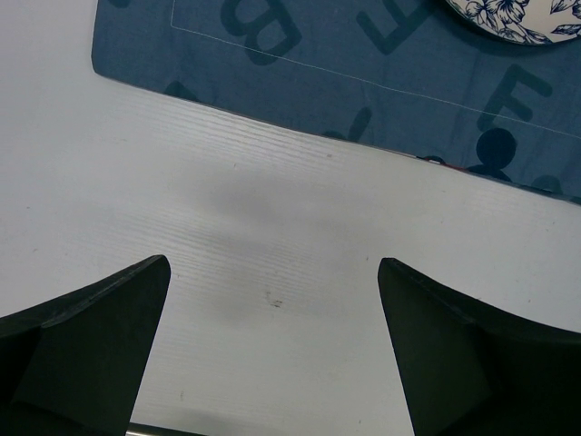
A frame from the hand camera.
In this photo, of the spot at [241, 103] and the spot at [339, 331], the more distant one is the spot at [339, 331].
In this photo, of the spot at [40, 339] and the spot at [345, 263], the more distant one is the spot at [345, 263].
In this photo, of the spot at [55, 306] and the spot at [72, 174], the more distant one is the spot at [72, 174].
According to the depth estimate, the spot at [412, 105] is 27.8 cm from the camera.
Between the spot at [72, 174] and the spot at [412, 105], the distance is 26.8 cm.
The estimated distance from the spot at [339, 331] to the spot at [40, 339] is 26.6 cm.
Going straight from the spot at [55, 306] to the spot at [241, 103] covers 21.0 cm.
